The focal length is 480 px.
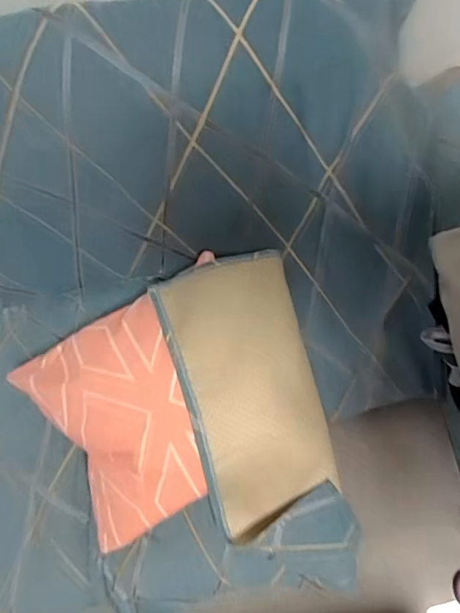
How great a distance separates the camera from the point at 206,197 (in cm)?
90.0

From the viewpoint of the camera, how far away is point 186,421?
76.3 centimetres

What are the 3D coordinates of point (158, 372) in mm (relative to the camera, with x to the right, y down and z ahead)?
(-105, 107, 796)

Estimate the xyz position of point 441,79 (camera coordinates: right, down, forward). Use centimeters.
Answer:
(45.3, -48.1, 97.5)

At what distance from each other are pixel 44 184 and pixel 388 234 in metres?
0.611

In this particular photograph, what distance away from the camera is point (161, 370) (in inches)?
31.33

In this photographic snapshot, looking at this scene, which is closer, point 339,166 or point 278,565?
point 278,565

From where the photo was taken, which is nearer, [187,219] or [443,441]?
[443,441]

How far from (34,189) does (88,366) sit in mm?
308

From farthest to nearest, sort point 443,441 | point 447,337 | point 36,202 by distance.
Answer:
point 36,202 → point 443,441 → point 447,337

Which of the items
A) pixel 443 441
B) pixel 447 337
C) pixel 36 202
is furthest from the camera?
pixel 36 202

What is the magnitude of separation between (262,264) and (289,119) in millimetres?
250

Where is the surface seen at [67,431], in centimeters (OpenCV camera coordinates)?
(-25.7, 21.1, 84.8)

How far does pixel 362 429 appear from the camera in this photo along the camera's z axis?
32.63 inches

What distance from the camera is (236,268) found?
0.875m

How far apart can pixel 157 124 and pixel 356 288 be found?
451mm

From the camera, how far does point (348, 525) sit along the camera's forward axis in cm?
78.0

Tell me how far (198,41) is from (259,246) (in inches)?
14.32

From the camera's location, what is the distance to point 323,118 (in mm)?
813

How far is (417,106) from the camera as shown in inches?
31.46

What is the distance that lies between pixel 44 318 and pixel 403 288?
72.8 centimetres

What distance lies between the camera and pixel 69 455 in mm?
915
